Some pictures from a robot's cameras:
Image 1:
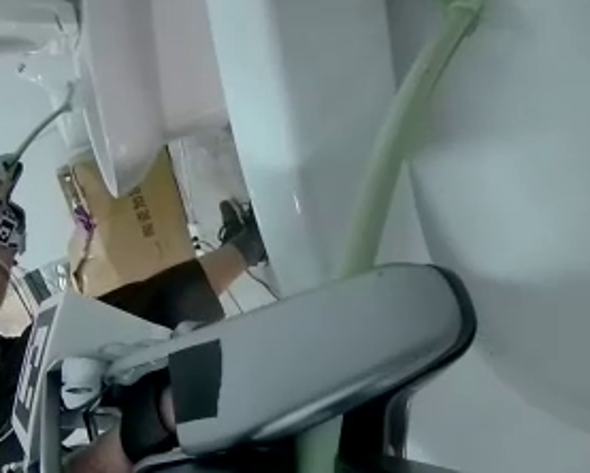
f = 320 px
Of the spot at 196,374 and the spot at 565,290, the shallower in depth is the spot at 196,374.
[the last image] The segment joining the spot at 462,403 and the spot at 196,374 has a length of 16 centimeters.
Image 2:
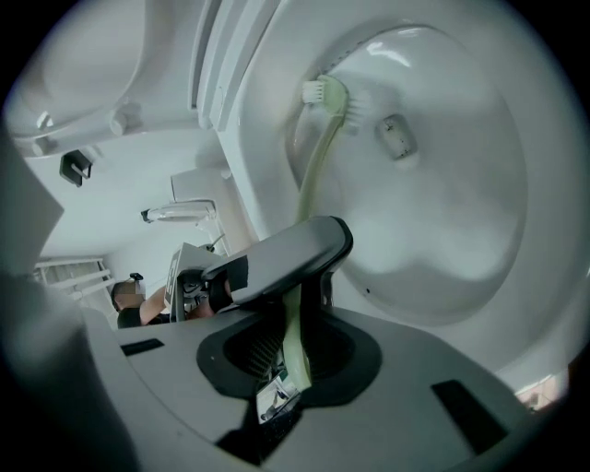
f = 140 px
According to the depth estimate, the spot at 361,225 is 26 centimeters from the camera.
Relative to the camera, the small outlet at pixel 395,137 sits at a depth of 26 centimeters.
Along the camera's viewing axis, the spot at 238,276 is 8 centimeters out.
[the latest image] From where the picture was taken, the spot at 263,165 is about 20 centimeters away.
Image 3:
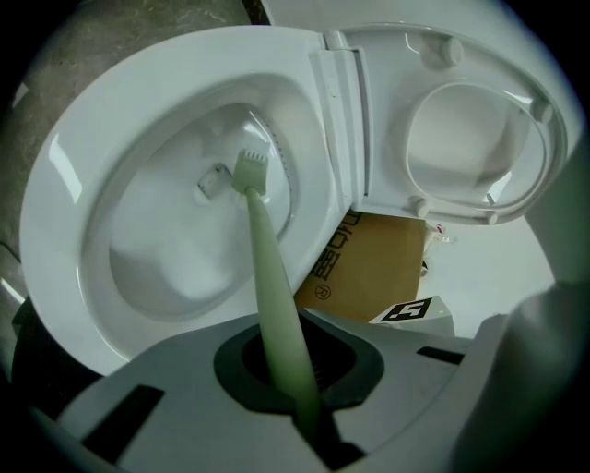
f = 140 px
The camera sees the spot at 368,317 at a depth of 24 centimeters.
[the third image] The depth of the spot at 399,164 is 23 centimeters.
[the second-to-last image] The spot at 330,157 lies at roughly 27 centimeters from the camera.
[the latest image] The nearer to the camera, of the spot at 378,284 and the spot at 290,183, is the spot at 378,284.
